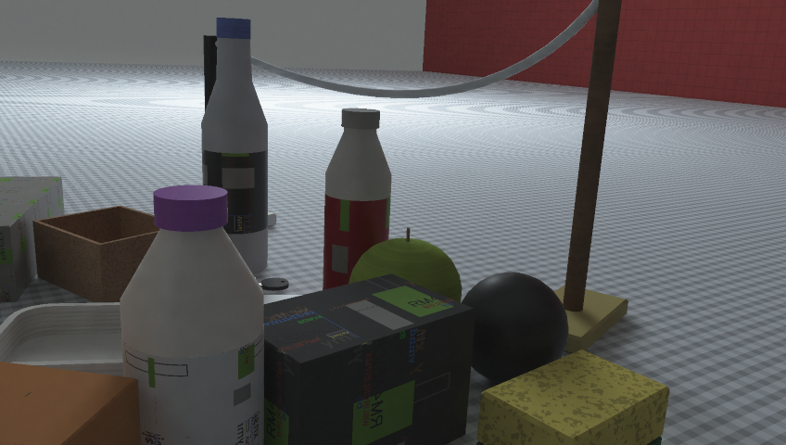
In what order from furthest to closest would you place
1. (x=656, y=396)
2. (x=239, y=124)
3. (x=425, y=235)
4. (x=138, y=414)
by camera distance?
(x=425, y=235) → (x=239, y=124) → (x=656, y=396) → (x=138, y=414)

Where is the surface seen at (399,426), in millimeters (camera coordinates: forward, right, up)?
(351, 3, -105)

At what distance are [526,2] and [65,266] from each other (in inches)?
185.46

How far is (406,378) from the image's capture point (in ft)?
1.136

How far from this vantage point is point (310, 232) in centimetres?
79.1

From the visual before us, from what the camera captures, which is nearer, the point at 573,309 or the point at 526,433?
the point at 526,433

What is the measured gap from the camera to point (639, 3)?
4060 mm

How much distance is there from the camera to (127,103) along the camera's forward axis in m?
2.100

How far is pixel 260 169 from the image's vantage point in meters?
0.626

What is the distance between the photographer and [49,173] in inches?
40.79

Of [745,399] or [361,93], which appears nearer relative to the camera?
[745,399]

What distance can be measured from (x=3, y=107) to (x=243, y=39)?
1.562 m

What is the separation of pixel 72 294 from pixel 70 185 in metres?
0.449

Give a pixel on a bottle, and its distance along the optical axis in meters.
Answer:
[195, 327], 0.270 meters

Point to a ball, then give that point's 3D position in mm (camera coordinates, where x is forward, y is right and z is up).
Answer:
(515, 325), at (417, 75, -63)

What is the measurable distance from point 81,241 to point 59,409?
1.079 feet

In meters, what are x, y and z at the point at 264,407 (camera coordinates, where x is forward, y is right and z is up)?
(0.328, -0.062, -0.089)

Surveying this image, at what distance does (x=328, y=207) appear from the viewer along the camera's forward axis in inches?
21.07

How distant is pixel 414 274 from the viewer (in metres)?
0.467
